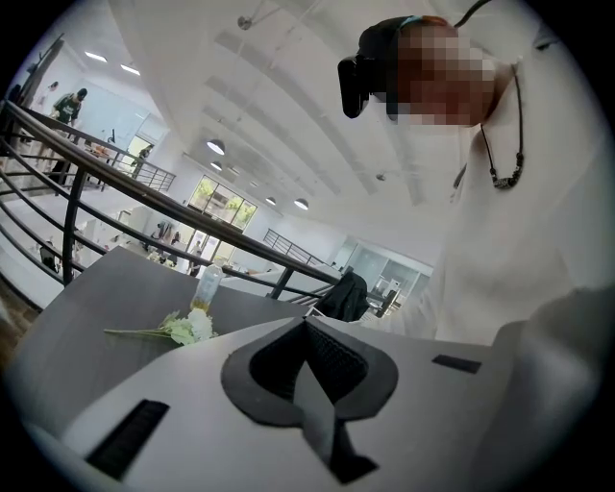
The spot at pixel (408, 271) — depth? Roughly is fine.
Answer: 14 ft
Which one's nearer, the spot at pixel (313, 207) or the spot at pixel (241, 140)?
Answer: The spot at pixel (241, 140)
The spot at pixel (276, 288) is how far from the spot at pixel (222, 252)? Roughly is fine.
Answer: 23 ft
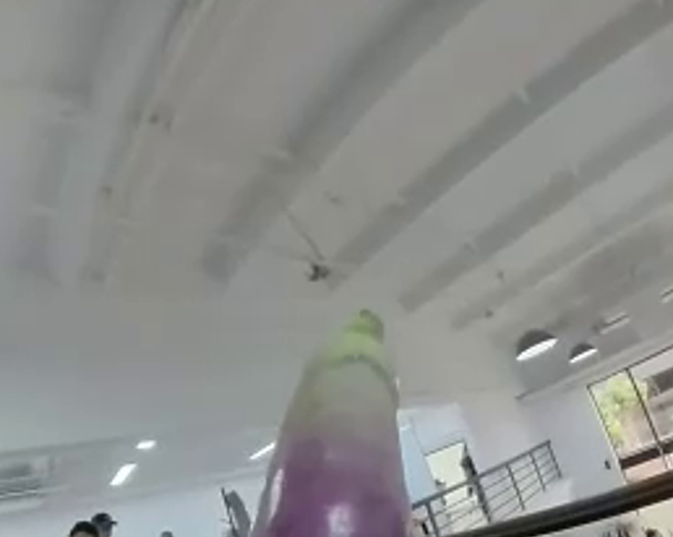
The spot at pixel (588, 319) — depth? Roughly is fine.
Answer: 22 ft
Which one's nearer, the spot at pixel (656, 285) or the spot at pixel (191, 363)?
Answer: The spot at pixel (191, 363)
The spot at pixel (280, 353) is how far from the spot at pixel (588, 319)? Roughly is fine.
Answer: 19 ft
